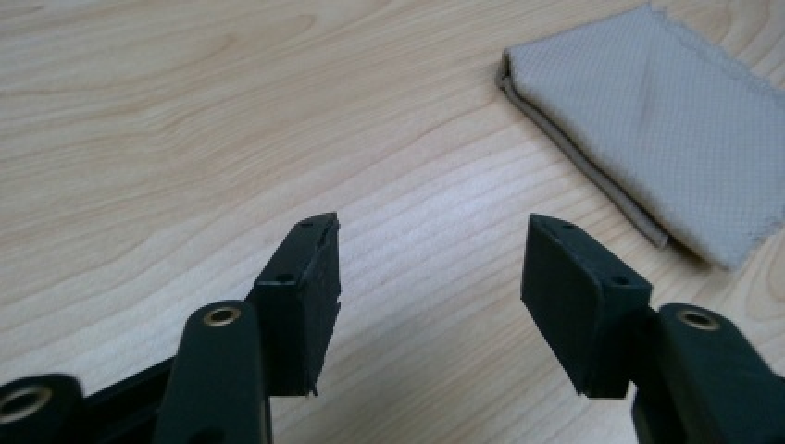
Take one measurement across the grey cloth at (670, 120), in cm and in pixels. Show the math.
Real size ≈ 12.9 cm
Opposite edges: (578, 28), (777, 226)
Size in the image = √((777 - 578)² + (226 - 28)²) = 281 px
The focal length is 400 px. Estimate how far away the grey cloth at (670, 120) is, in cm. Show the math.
Depth = focal length · real size / size in the image = 400 · 12.9 / 281 = 18.4 cm
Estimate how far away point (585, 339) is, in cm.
7.4
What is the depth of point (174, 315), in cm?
12.7
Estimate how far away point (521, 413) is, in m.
0.120
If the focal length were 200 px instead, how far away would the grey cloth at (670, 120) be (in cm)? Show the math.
Depth = focal length · real size / size in the image = 200 · 12.9 / 281 = 9.2 cm
